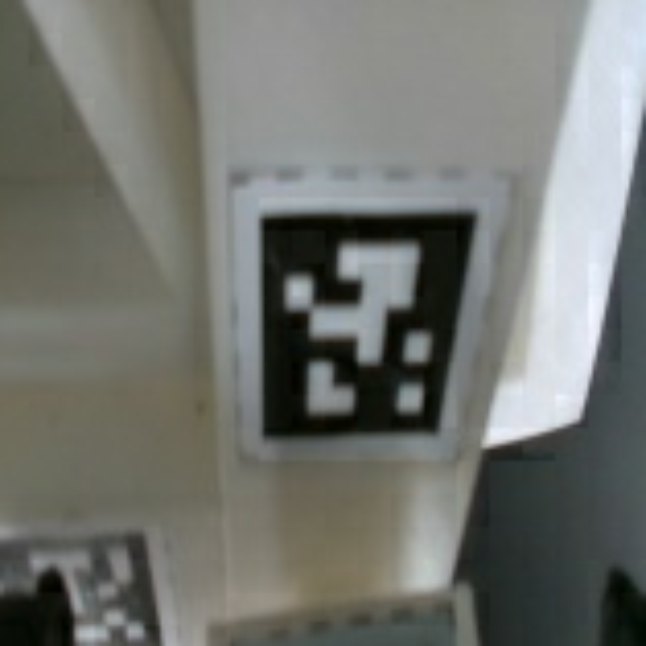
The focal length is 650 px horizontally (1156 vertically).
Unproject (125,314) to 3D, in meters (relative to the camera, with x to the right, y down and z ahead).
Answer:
(-0.023, -0.001, 0.076)

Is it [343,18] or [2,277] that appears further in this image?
[2,277]

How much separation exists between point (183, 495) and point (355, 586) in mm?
26

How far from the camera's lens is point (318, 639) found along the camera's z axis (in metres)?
0.067

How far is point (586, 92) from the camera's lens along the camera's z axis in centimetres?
14.7

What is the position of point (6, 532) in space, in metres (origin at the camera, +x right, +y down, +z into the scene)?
(-0.039, 0.015, 0.080)

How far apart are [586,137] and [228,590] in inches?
4.23

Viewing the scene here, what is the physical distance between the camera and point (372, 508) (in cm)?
8.2

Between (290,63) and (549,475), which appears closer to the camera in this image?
(290,63)

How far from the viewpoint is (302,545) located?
0.085 m

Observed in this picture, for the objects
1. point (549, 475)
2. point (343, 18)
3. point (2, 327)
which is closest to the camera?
point (343, 18)

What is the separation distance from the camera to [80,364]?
0.080m

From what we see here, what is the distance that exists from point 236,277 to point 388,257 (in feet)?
0.048

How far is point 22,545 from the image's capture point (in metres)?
0.081

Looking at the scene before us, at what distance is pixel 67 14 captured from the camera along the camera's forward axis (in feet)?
0.193

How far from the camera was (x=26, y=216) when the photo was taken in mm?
80

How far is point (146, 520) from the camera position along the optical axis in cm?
8.1

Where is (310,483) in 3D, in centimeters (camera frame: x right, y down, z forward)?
(-0.2, 1.1, 7.9)

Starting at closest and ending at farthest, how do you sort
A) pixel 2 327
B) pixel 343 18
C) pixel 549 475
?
1. pixel 343 18
2. pixel 2 327
3. pixel 549 475

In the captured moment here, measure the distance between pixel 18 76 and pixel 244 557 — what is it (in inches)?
1.78

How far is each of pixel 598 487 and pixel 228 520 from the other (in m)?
0.245

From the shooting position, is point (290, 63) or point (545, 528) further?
point (545, 528)
